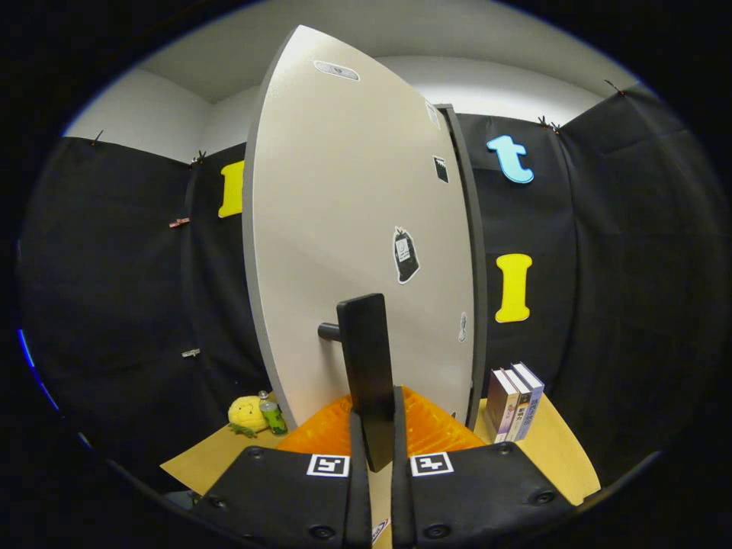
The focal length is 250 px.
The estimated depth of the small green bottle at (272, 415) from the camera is 56.9cm.
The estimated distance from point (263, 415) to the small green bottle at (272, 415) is 4.6cm.
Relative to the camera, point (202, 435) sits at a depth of 73.1cm.
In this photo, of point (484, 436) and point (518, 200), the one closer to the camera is point (484, 436).
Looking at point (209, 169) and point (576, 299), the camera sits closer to point (576, 299).
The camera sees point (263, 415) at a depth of 58.4cm.
